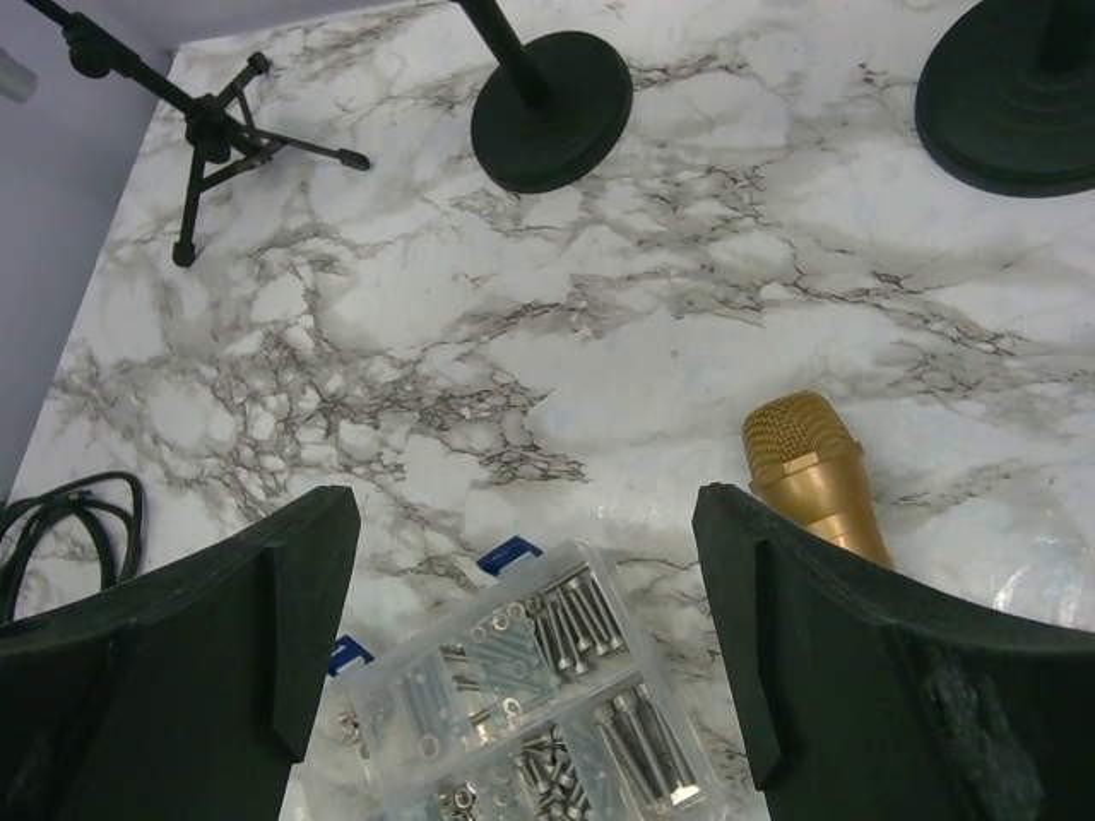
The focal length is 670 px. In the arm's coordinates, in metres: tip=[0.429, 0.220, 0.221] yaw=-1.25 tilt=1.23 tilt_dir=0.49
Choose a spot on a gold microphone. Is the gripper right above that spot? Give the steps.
Gold microphone: at (804, 457)
Going straight down, the gripper lands at: (718, 575)
Gap right in the picture ≈ 0.049 m
Gap up in the picture ≈ 0.041 m
Picture right, in the arm's axes = (cos(yaw), sin(yaw)) = (cos(-1.25), sin(-1.25)) = (0.315, -0.949)
Picture up, in the arm's axes = (-sin(yaw), cos(yaw)) = (0.949, 0.315)
Move = gap right · picture right + gap up · picture up = 0.049 · (0.315, -0.949) + 0.041 · (0.949, 0.315) = (0.054, -0.034) m
Target = tip + move = (0.429, 0.220) + (0.054, -0.034) = (0.483, 0.186) m
Length of the move = √(0.054² + (-0.034)²) = 0.064 m
Lined up (within 0.02 m)? 0.064 ≥ 0.02, so no
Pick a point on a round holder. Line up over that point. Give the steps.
Round holder: at (531, 149)
Going straight down, the gripper lands at: (718, 575)
Gap right in the picture ≈ -0.087 m
Gap up in the picture ≈ 0.261 m
Picture right, in the arm's axes = (cos(yaw), sin(yaw)) = (cos(-1.25), sin(-1.25)) = (0.315, -0.949)
Picture up, in the arm's axes = (-sin(yaw), cos(yaw)) = (0.949, 0.315)
Move = gap right · picture right + gap up · picture up = -0.087 · (0.315, -0.949) + 0.261 · (0.949, 0.315) = (0.220, 0.165) m
Target = tip + move = (0.429, 0.220) + (0.220, 0.165) = (0.649, 0.385) m
Length of the move = √(0.220² + 0.165²) = 0.275 m
Lined up already (within 0.02 m)? 0.275 ≥ 0.02, so no
